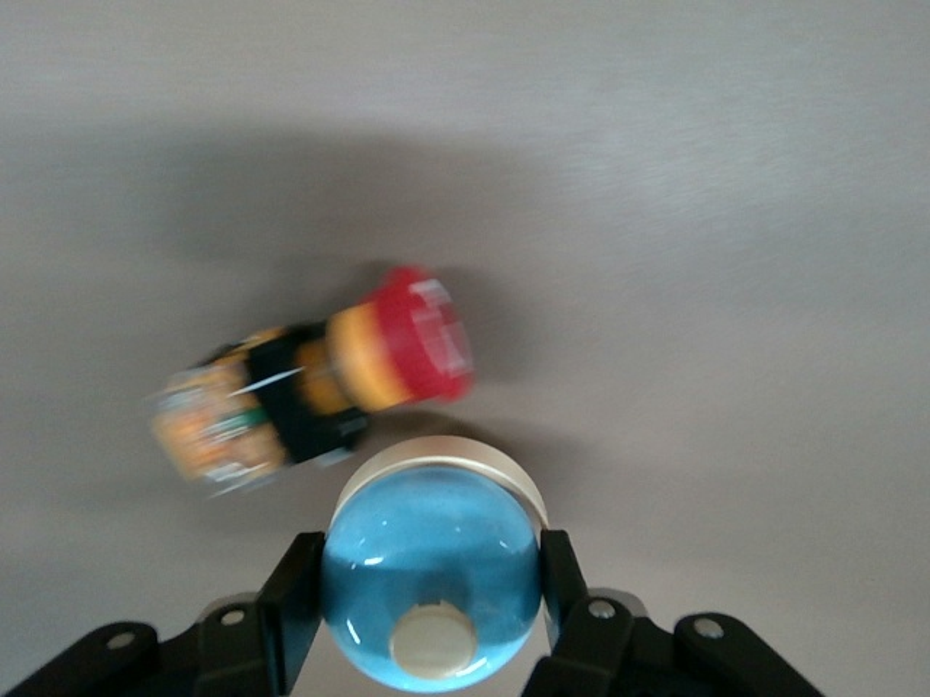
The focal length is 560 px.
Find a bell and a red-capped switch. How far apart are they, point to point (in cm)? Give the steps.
Bell: pixel (432, 567), depth ≈ 12.8 cm
Red-capped switch: pixel (313, 386), depth ≈ 14.5 cm
Difference in the image plane ≈ 5.1 cm
Depth difference = 14.5 - 12.8 = 1.7 cm
Distance = √(difference in the image plane² + depth difference²) = √(5.1² + 1.7²) = 5.4 cm
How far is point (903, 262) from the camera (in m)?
0.16
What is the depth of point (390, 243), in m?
0.16
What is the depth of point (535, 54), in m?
0.15
